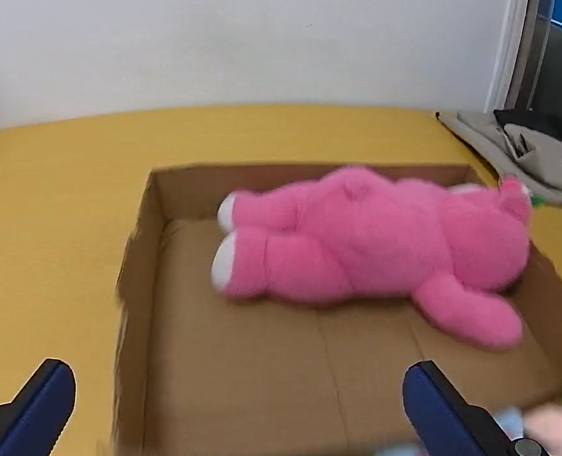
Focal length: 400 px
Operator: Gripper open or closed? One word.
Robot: Open
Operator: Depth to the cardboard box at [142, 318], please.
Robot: approximately 332mm
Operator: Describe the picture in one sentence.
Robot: A pink plush toy with white foot pads lies on its side in an open cardboard box on a yellow table, with grey and black fabric behind it and two gripper fingers in the foreground.
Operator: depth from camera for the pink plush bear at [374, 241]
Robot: approximately 359mm
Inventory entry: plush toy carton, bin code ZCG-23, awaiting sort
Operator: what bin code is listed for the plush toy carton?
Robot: ZCG-23
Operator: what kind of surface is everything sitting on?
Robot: A yellow tabletop
